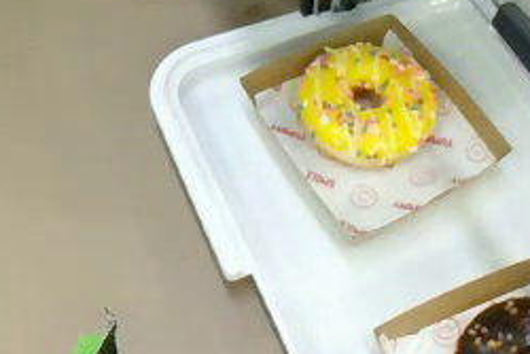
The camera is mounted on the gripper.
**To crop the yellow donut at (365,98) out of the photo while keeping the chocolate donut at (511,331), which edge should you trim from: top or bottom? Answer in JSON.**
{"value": "top"}

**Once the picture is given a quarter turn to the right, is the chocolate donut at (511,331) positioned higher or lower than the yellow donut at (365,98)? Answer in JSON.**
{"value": "lower"}

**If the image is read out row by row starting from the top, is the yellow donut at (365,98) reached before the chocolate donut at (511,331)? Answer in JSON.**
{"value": "yes"}

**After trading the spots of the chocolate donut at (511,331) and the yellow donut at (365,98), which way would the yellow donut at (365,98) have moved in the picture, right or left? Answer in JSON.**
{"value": "right"}

